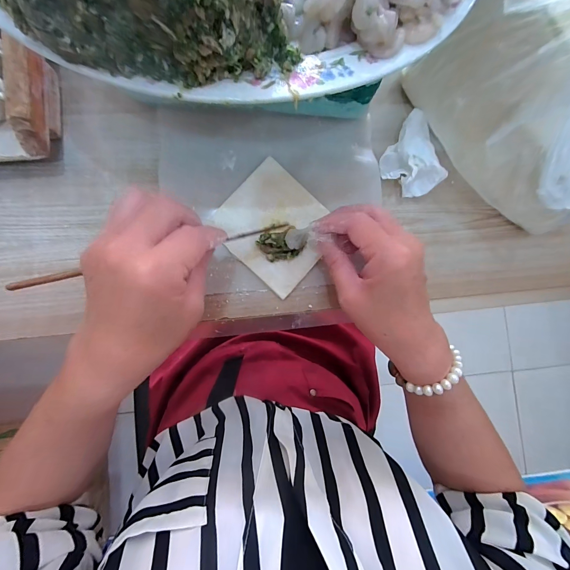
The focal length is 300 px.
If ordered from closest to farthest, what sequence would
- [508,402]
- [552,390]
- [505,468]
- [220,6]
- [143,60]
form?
[220,6]
[143,60]
[505,468]
[508,402]
[552,390]

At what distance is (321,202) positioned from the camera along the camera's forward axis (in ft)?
0.950

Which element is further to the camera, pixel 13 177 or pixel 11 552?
pixel 13 177

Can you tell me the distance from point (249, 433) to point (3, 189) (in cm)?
31.1

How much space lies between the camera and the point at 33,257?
0.261 metres

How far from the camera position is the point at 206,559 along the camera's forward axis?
6.88 inches

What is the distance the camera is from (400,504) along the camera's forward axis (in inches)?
8.61

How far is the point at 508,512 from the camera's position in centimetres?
23.2

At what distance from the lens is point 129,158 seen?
11.04 inches

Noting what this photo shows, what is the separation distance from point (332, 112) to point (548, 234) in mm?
252

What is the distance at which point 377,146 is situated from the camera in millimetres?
302

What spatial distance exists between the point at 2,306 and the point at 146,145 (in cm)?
18.7

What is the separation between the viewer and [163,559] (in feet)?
0.582

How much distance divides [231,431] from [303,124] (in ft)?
1.016

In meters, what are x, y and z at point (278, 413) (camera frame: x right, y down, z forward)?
(-0.007, 0.129, 0.297)

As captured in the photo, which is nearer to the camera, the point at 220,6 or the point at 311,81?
the point at 220,6

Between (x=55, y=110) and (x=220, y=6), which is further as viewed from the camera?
(x=55, y=110)

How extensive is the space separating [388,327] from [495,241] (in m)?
0.183

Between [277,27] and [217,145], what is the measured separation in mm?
119

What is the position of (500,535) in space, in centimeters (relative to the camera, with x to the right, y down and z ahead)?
(16.0, 18.6, 21.7)

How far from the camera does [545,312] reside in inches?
43.55

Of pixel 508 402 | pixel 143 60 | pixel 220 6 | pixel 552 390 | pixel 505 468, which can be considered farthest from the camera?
pixel 552 390

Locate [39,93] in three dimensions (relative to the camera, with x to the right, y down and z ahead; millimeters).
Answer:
(-201, -156, 250)
